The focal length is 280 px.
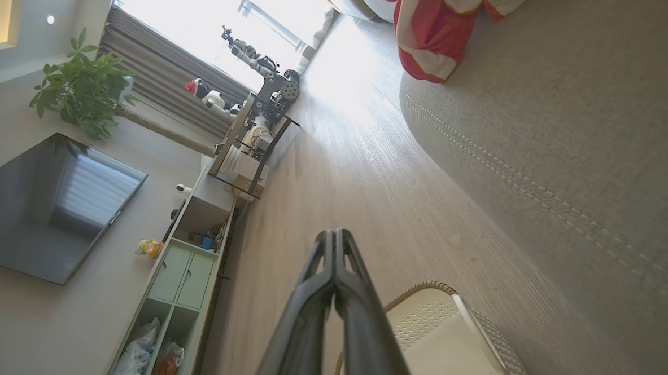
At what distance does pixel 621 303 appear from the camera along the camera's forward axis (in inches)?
5.54

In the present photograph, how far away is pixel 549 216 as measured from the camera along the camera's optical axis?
0.574ft

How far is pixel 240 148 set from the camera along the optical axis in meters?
2.949

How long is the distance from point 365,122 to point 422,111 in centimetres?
102.4

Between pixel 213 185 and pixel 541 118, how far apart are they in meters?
2.588

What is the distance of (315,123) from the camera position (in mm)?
2091

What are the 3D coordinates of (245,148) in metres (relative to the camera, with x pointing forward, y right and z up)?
(2.942, -0.928, 0.410)

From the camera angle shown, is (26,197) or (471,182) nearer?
(471,182)

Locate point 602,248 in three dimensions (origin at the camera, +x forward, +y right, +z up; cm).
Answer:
(14.6, 14.3, -3.3)

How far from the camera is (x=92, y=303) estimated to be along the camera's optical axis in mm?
1653

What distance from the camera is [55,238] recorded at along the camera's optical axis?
1.747 m

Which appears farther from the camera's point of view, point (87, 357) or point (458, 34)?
point (87, 357)

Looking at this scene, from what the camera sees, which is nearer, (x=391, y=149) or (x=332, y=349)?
(x=332, y=349)

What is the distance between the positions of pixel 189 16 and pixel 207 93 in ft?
3.426

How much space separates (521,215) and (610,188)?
59 mm

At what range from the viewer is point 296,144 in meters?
2.312

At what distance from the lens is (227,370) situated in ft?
4.583

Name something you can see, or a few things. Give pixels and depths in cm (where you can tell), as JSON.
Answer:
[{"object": "bright window", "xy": [197, 29]}, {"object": "dark screen", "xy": [51, 210], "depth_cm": 186.7}, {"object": "cabinet", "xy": [180, 272], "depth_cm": 175.3}, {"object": "plant", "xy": [82, 88], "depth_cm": 281.0}]
